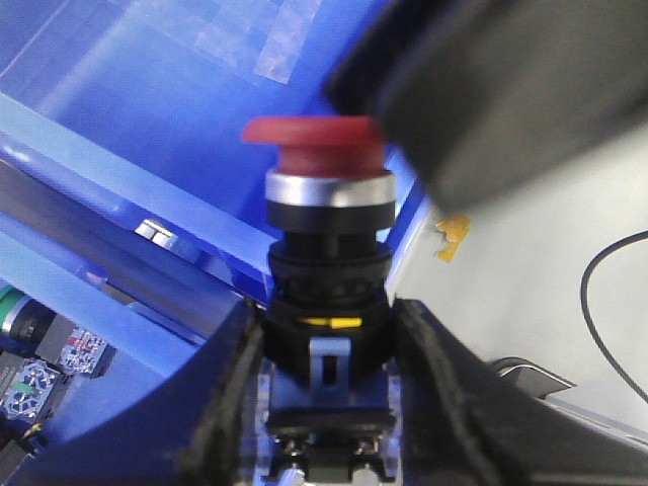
How much deeper does the point at x=514, y=281 sit in the image than the point at x=446, y=200?
Answer:
Around 34.3 inches
Of the point at x=153, y=127 and the red button at x=315, y=142, which one is farther from the camera?
Answer:
The point at x=153, y=127
At what distance from the camera does the point at x=524, y=137 appear?
Answer:
Around 2.6 inches
In this picture, how far from the camera is the point at x=210, y=24?
Answer:
Around 16.8 inches
How far from the red button at x=315, y=142 is the point at x=514, y=281?
Answer:
Around 38.1 inches
Is the gap between the camera and the point at x=249, y=38 smaller than 27 inches?
Answer:
Yes
How far is the point at x=446, y=200 to the point at x=249, y=38?
Answer:
Around 14.7 inches
